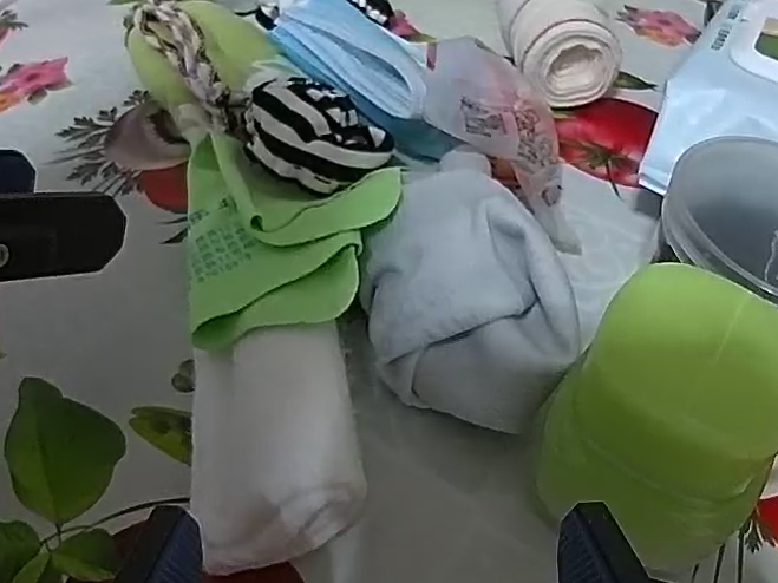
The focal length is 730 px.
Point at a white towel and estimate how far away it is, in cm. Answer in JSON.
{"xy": [274, 431], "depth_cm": 16.3}
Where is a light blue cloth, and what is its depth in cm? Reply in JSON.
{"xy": [320, 31], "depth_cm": 25.6}
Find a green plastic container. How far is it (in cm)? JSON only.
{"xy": [687, 393], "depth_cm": 13.2}
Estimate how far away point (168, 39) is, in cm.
28.3
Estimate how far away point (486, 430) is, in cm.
19.8
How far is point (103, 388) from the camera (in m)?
0.207
